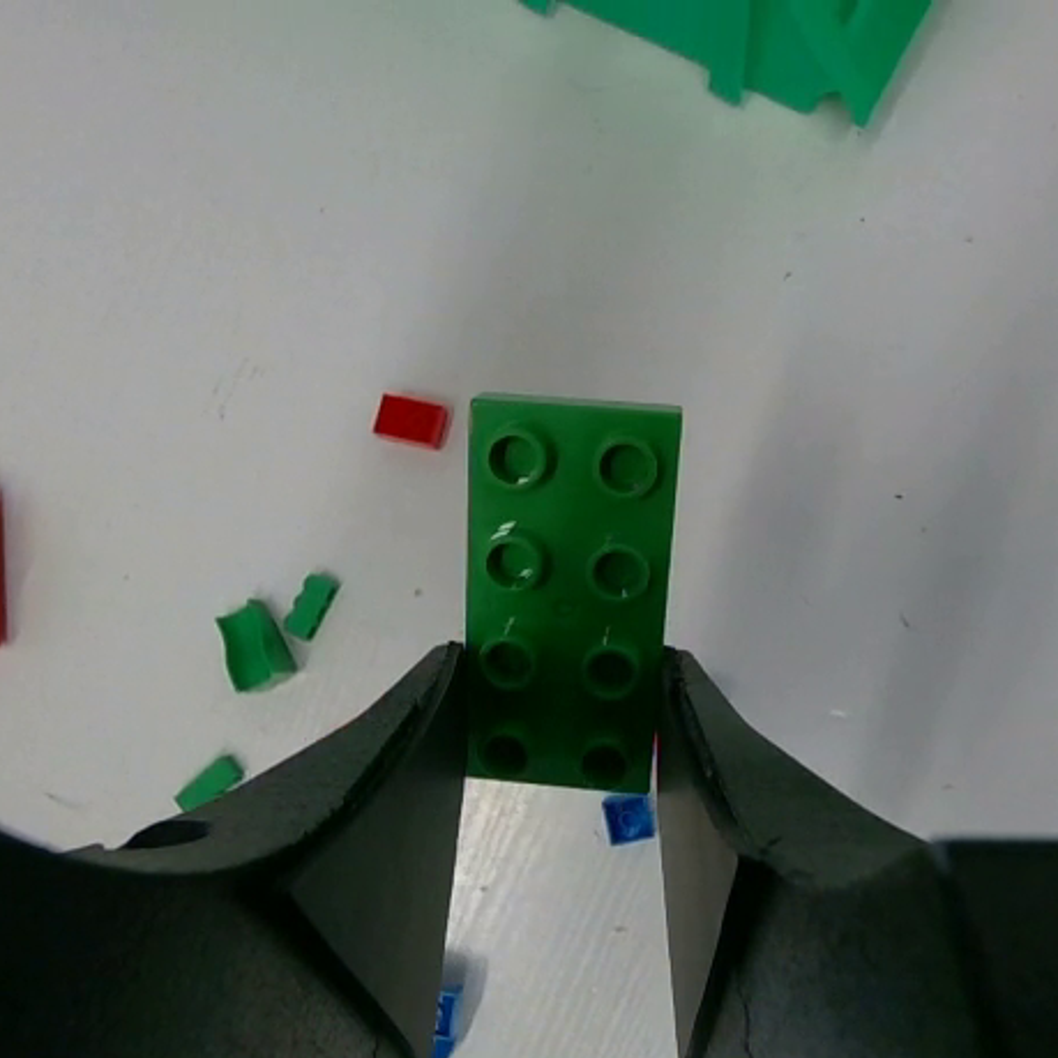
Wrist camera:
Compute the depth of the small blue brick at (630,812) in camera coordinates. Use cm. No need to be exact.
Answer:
Somewhere near 32cm.
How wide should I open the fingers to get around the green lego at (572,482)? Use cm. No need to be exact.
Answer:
About 3cm across.
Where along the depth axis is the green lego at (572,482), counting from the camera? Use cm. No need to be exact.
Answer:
It's 13cm away.
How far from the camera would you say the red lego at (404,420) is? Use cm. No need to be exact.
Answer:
Somewhere near 34cm.
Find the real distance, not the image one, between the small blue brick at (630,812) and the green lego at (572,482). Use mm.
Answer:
Approximately 210mm.
